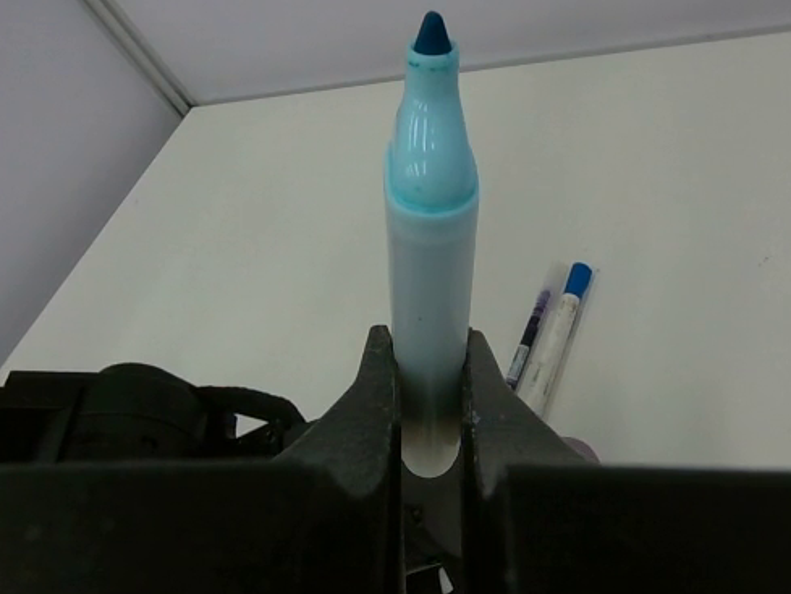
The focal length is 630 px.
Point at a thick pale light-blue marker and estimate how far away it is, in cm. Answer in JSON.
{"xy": [431, 162], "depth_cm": 8.5}
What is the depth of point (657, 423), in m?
0.43
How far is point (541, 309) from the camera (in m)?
0.51
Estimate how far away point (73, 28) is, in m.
0.87
